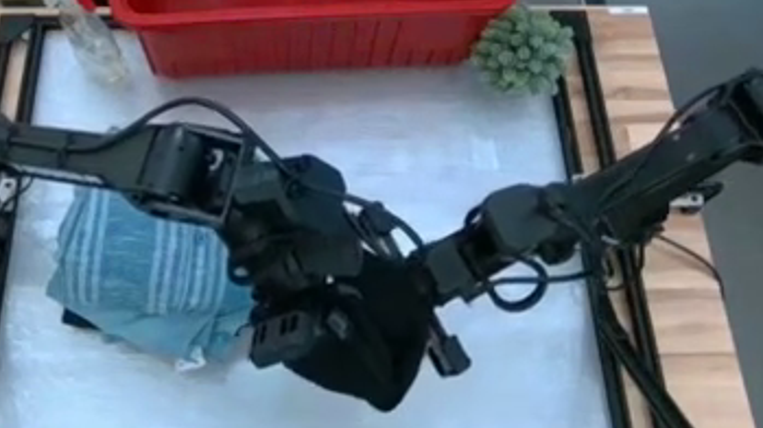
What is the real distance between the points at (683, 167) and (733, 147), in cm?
4.6
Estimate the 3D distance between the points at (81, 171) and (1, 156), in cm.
7.9
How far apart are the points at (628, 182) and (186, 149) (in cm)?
43.9
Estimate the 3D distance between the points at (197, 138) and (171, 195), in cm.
5.1
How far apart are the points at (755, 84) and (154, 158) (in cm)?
58.9
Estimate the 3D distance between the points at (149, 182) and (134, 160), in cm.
2.8
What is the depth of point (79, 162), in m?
0.586
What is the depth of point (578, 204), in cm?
70.6
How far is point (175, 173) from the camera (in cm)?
55.3
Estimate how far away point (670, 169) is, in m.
0.671
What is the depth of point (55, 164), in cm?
59.1
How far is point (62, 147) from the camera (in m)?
0.597
